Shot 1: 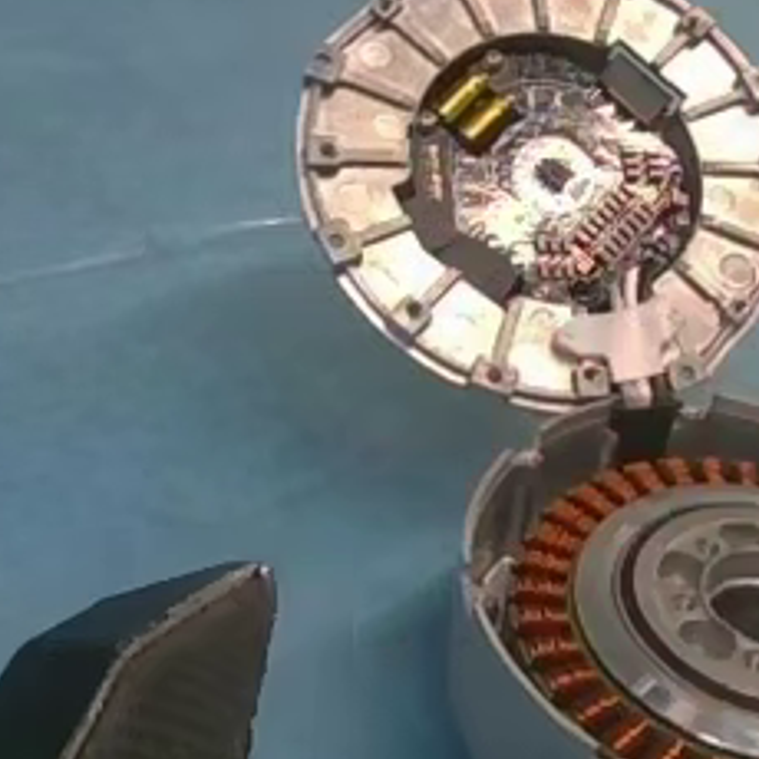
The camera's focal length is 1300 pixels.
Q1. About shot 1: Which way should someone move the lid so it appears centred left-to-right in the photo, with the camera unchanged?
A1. left

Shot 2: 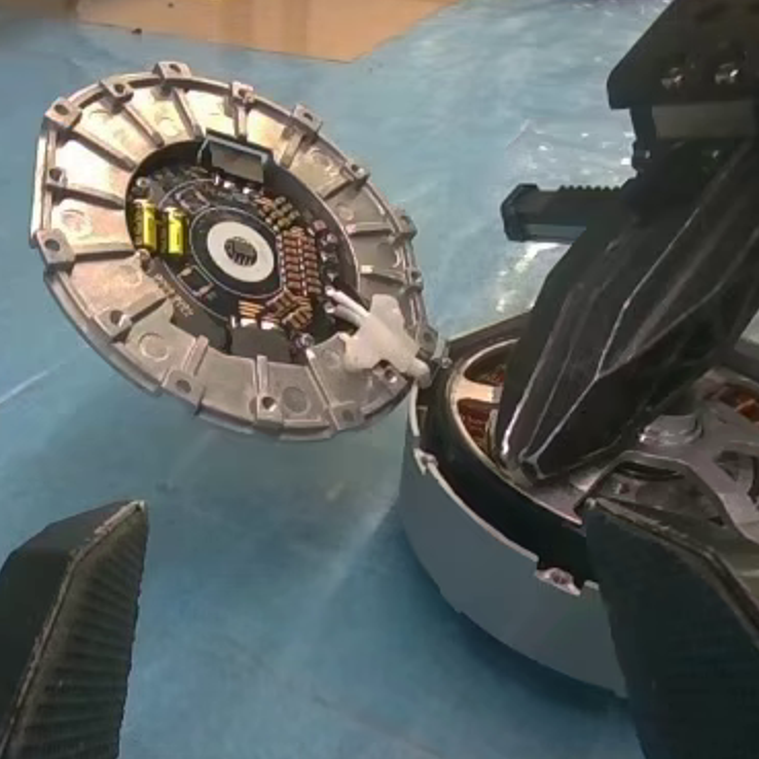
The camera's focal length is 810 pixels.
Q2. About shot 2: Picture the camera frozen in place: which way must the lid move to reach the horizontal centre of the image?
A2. right

